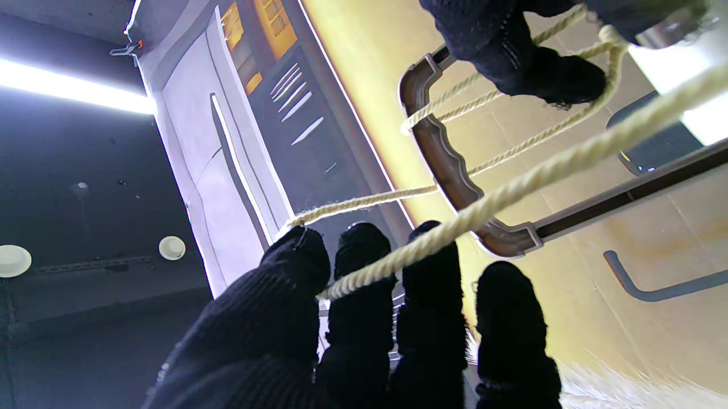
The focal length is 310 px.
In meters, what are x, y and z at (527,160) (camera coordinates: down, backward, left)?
(-0.072, -0.370, -0.208)

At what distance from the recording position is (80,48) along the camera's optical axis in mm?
2479

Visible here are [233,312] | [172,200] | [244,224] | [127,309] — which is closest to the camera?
[233,312]

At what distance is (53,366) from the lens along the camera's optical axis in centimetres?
155.1

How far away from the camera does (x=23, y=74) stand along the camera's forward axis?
1999 millimetres

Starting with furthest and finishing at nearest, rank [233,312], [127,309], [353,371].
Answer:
[127,309], [353,371], [233,312]

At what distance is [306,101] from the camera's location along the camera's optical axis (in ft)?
1.801

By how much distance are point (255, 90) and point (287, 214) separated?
0.268 metres

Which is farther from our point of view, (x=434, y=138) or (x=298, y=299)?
(x=434, y=138)

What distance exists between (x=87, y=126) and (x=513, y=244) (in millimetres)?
3070

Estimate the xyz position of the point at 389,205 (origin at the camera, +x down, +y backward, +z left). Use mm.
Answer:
(-21, -459, -54)

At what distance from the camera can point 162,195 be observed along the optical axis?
8.131 ft

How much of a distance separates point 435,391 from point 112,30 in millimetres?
3801

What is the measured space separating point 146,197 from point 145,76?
174.3 centimetres

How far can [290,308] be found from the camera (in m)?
0.073

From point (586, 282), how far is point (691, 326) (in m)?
0.092

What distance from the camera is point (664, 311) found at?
12.15 inches

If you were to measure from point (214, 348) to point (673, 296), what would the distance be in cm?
42.7

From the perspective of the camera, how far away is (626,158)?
321 millimetres

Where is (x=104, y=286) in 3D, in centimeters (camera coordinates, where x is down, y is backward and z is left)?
(40.4, -188.7, 152.5)

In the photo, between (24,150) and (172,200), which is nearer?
(24,150)

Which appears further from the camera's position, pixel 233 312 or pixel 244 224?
pixel 244 224

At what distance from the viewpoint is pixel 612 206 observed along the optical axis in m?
0.137
